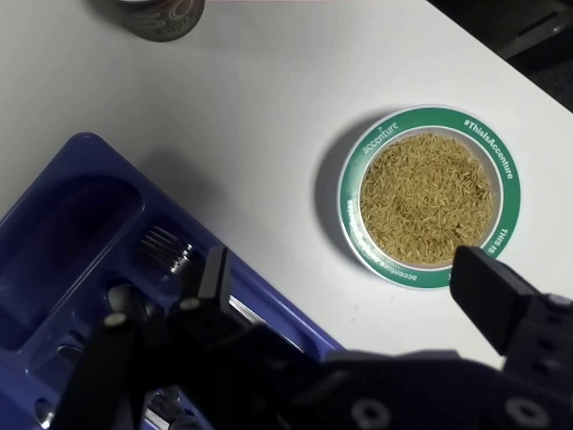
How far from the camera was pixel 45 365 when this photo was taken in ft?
1.27

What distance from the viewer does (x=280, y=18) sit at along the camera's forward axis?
1.311 ft

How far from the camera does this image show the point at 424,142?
0.38 m

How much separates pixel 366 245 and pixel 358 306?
0.08 m

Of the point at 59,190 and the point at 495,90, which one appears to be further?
the point at 495,90

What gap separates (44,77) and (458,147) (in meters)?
0.40

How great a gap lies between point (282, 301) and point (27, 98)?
317 millimetres

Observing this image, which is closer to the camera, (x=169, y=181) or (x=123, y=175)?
(x=123, y=175)

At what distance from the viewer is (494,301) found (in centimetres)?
13.8

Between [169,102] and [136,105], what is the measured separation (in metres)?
0.03

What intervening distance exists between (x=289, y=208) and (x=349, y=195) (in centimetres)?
7.0

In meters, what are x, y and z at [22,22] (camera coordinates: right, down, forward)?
(-0.257, -0.187, 0.382)

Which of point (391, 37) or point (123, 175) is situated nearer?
point (123, 175)

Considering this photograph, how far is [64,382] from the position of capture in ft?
1.29

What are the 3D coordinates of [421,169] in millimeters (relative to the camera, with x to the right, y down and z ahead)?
(123, -41, 383)

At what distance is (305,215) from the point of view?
41.2cm

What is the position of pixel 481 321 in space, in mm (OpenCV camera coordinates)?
(67, 37, 145)

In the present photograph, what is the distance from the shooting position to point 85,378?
0.283ft

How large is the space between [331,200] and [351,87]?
0.11 meters

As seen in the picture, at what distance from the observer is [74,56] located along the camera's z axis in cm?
38.7

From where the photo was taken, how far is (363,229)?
37.2 cm
